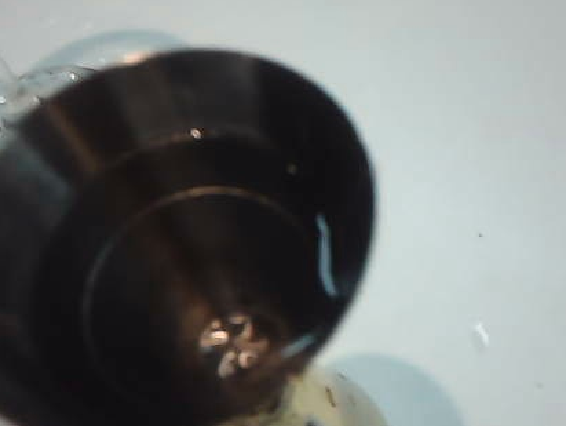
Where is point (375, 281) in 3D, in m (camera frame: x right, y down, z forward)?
(0.027, 0.020, 0.188)

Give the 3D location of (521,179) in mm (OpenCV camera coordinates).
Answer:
(74, -10, 201)

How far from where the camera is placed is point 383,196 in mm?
203

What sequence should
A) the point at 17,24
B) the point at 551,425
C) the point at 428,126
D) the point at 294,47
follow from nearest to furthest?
the point at 551,425 < the point at 428,126 < the point at 294,47 < the point at 17,24

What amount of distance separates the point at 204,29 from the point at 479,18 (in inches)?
4.23

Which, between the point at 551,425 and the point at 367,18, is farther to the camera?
the point at 367,18

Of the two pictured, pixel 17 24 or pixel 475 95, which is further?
pixel 17 24

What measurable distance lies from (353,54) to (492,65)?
4.9 cm

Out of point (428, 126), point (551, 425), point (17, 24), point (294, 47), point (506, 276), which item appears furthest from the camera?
point (17, 24)

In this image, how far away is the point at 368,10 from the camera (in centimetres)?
24.9

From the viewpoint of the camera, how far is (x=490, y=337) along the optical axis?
176mm

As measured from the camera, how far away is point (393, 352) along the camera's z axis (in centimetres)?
17.6

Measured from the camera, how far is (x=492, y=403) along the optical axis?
167 millimetres

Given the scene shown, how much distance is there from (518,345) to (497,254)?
27 millimetres

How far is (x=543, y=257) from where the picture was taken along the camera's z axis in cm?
18.6

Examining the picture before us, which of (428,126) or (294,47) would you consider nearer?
(428,126)

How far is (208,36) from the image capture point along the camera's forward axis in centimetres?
25.2

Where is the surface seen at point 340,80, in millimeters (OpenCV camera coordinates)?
(21, -49, 231)

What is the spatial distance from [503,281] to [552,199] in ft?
0.108

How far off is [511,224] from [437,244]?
2.3 centimetres

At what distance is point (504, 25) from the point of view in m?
0.237

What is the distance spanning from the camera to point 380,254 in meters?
0.192
